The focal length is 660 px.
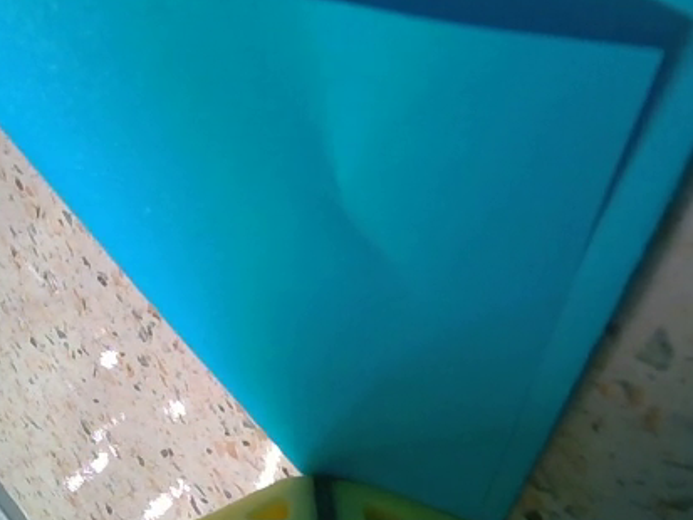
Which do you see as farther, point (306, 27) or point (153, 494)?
point (153, 494)

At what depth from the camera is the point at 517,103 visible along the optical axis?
0.050m

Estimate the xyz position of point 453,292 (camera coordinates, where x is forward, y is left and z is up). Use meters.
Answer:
(0.062, -0.010, -0.003)

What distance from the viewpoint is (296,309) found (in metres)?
0.076

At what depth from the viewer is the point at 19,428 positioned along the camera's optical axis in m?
0.182

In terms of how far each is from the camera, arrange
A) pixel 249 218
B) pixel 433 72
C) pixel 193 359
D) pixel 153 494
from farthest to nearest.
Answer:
pixel 153 494 → pixel 193 359 → pixel 249 218 → pixel 433 72

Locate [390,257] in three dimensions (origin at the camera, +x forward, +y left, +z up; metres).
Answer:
(0.064, -0.004, 0.000)

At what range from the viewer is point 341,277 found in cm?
7.0

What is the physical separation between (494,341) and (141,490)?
10.6 cm

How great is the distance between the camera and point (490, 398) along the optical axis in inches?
2.56

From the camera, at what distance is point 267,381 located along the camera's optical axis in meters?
0.087

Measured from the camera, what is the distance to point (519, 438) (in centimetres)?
6.6

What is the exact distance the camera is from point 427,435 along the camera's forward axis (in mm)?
73

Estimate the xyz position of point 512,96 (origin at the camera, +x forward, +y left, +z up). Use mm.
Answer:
(50, -13, 12)

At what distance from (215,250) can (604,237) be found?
46mm

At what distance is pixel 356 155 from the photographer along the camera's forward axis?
61 millimetres

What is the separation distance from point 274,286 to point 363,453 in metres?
0.024

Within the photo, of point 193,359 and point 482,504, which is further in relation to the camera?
point 193,359

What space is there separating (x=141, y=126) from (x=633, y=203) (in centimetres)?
5.4

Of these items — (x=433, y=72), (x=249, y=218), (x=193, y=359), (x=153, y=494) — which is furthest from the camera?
(x=153, y=494)

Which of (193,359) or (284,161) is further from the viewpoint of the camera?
(193,359)
